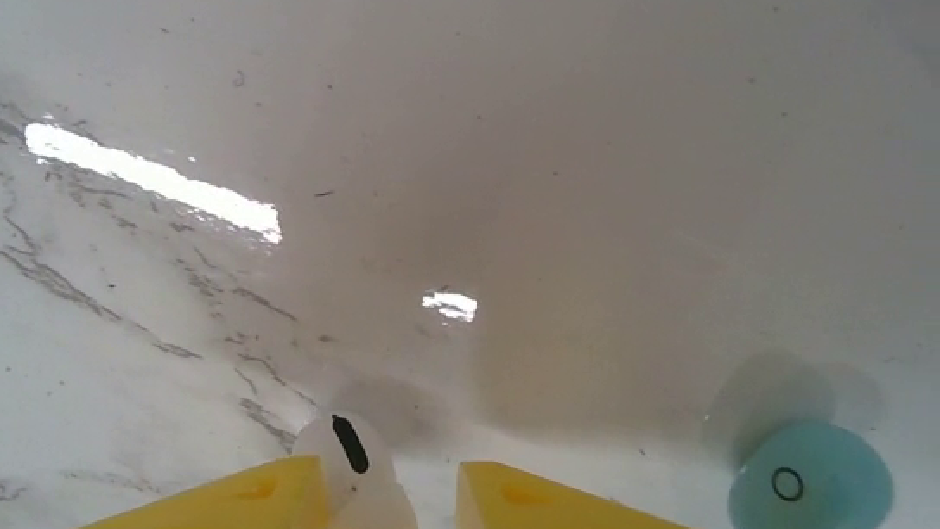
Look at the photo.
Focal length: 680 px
### From the camera's view, does the gripper sit left or right of the teal earbud at column 811, row 495?
left

### In the picture, would the teal earbud at column 811, row 495 be moved right or left to get to the white earbud at column 353, row 491?
left

